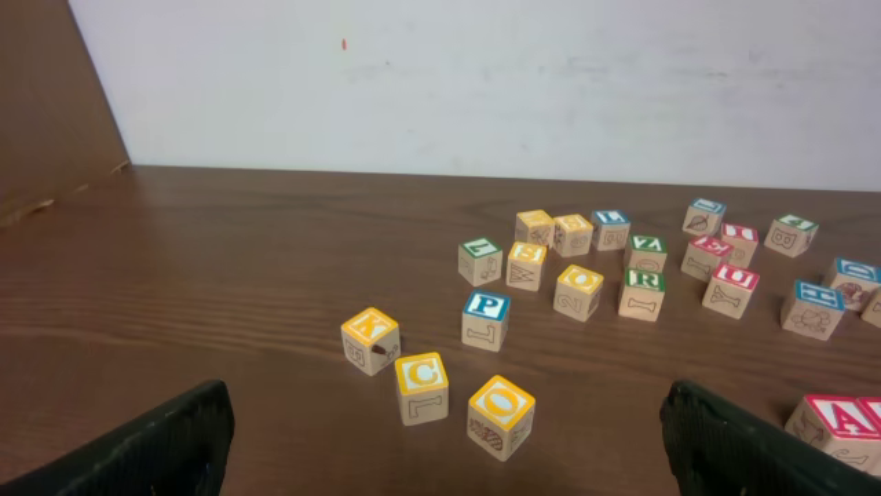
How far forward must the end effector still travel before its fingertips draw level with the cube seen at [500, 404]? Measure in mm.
122

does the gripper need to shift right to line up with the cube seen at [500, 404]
Yes

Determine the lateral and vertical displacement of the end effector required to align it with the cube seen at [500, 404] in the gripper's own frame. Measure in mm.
33 right, 123 down

